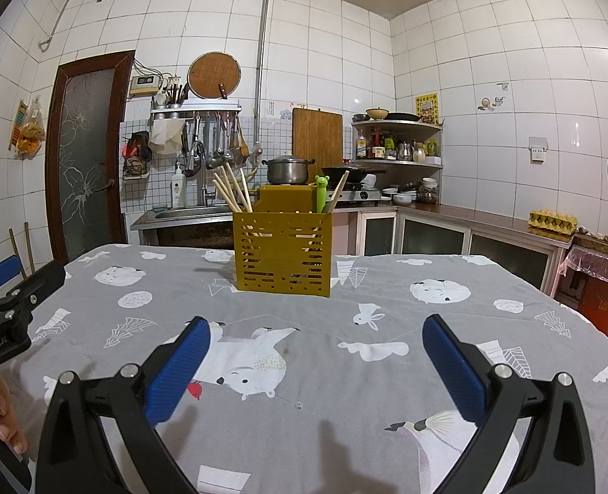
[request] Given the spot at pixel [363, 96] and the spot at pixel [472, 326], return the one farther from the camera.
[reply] The spot at pixel [363, 96].
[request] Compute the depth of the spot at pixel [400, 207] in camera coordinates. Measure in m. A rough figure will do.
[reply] 1.6 m.
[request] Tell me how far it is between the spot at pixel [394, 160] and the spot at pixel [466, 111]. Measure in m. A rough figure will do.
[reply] 0.7 m.
